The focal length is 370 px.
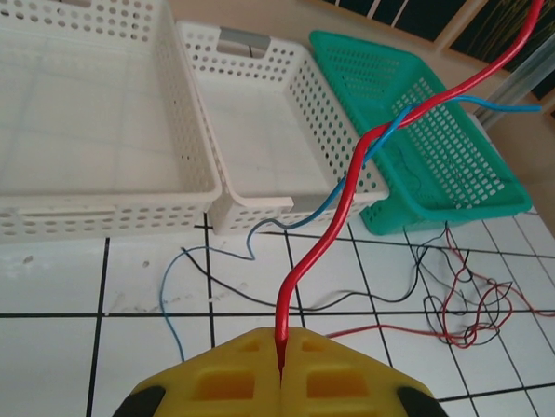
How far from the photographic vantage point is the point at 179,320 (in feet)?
1.112

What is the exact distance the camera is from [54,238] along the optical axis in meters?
0.329

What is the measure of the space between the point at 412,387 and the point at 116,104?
480 millimetres

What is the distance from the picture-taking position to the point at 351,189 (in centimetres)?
9.2

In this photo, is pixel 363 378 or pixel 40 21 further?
pixel 40 21

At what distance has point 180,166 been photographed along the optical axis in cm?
43.3

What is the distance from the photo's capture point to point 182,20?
0.476 metres

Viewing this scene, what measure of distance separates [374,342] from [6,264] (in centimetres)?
37.0

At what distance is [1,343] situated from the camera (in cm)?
27.4

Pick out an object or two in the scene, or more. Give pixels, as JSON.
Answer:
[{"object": "thin red wire", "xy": [282, 318]}]

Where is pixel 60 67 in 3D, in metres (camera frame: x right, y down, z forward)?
(-0.270, -0.175, 0.453)

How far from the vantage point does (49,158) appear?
14.85 inches

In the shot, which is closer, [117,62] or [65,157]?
[65,157]

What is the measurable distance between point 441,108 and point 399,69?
111 mm

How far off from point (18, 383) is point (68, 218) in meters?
0.128

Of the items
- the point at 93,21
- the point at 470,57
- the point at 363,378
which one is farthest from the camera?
the point at 470,57

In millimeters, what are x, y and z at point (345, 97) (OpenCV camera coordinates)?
(91, -147, 491)

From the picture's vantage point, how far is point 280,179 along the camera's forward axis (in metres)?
0.498
